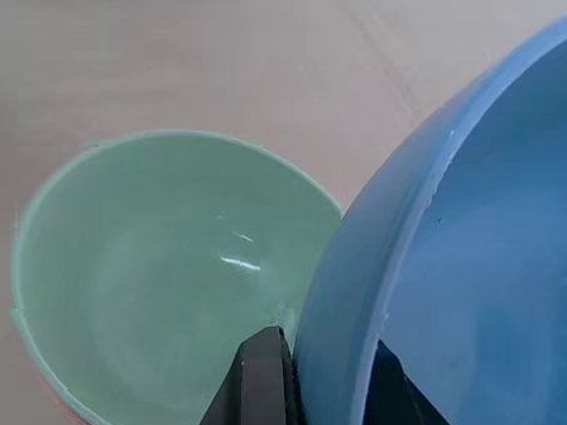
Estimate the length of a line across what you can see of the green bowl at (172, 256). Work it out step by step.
Actual size ≈ 11.9 cm
Edge pixels: (52, 386), (269, 153)
Size in pixels = √((269 - 52)² + (386 - 153)²) = 318 px
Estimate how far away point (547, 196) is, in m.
0.13
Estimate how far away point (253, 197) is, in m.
0.21
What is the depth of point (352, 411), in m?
0.06
